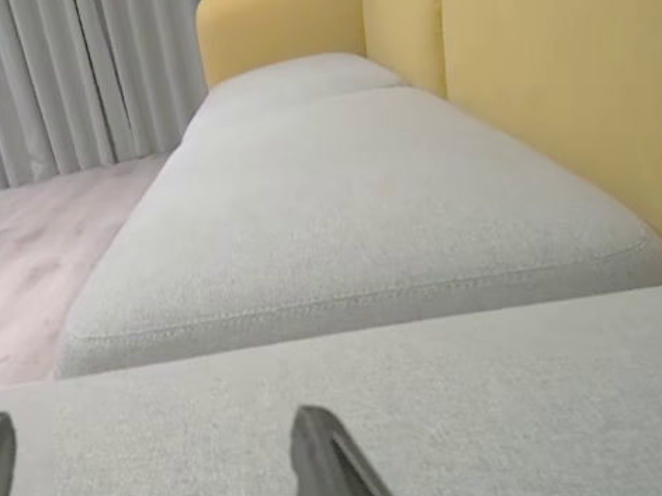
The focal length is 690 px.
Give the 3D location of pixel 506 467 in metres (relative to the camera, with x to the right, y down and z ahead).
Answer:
(0.069, 0.088, 0.293)

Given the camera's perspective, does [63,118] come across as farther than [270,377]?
Yes

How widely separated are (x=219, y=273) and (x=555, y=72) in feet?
1.73

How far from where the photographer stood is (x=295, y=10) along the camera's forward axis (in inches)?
109.26

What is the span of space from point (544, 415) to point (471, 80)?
114.6 cm

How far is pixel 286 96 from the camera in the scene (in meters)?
1.81

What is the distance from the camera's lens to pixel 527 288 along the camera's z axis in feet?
2.05

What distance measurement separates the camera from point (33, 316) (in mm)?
1660

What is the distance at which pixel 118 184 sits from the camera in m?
3.11

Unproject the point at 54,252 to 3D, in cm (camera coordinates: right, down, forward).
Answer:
(-90.7, -0.5, 221.4)

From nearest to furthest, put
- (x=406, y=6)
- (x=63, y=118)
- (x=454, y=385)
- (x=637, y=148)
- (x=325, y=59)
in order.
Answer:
(x=454, y=385) → (x=637, y=148) → (x=406, y=6) → (x=325, y=59) → (x=63, y=118)

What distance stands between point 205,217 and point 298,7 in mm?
2127

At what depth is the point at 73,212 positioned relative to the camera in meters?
2.71

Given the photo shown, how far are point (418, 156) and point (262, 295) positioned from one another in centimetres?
36.2

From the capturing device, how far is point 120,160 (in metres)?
3.69

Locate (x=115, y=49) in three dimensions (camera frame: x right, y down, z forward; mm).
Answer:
(-1077, -1007, 3566)

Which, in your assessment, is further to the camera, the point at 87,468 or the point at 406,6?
the point at 406,6

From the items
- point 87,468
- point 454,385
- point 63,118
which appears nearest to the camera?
point 87,468

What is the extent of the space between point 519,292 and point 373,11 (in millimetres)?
2042

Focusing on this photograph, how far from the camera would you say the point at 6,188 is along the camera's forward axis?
12.008 ft

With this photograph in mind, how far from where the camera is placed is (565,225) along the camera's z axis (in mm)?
676

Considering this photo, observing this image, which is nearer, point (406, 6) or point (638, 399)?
point (638, 399)

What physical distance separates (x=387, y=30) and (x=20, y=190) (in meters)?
2.17
